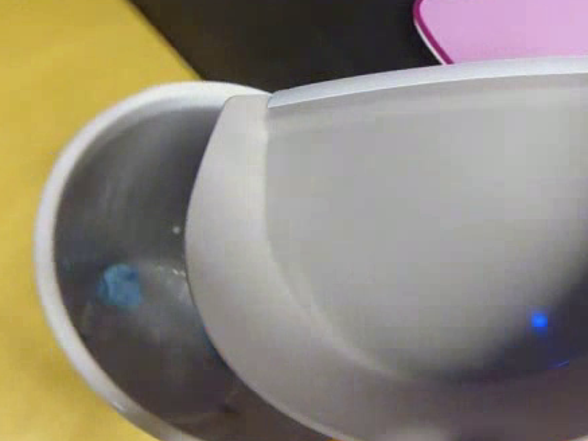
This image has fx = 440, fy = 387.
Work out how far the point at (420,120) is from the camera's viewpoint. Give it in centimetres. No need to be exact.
16 cm

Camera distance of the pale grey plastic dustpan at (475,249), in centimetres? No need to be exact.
14 cm

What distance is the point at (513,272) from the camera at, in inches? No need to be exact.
5 in

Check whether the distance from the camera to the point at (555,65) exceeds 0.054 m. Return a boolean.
true

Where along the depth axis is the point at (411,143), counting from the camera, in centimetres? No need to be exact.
16 cm

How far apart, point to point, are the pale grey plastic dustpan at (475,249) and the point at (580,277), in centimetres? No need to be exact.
4 cm

